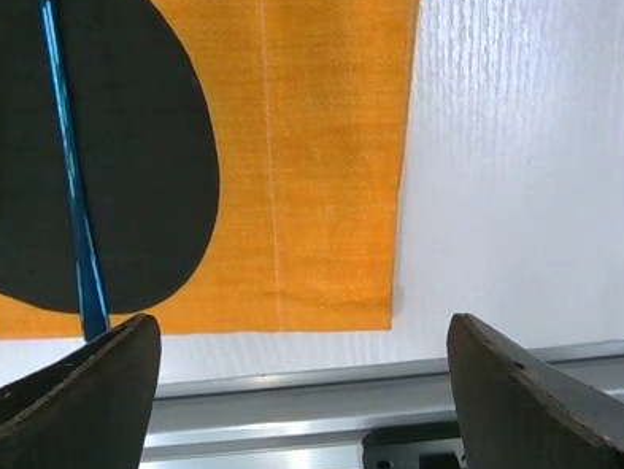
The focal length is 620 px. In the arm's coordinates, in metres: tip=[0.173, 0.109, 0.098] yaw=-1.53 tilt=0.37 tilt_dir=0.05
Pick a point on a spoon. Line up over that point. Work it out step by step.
Spoon: pixel (48, 10)
Going straight down, the gripper lands at: (305, 177)
Gap right in the image ≈ -0.080 m
Gap up in the image ≈ 0.057 m
Image right, in the arm's axes = (cos(yaw), sin(yaw)) = (cos(-1.53), sin(-1.53)) = (0.041, -0.999)
Image up, in the arm's axes = (-sin(yaw), cos(yaw)) = (0.999, 0.041)
Move = gap right · image right + gap up · image up = -0.080 · (0.041, -0.999) + 0.057 · (0.999, 0.041) = (0.054, 0.082) m
Goal = tip + move = (0.173, 0.109) + (0.054, 0.082) = (0.227, 0.191) m
Distance to move = √(0.054² + 0.082²) = 0.098 m
Lined up before moving (within 0.02 m)? 0.098 ≥ 0.02, so no
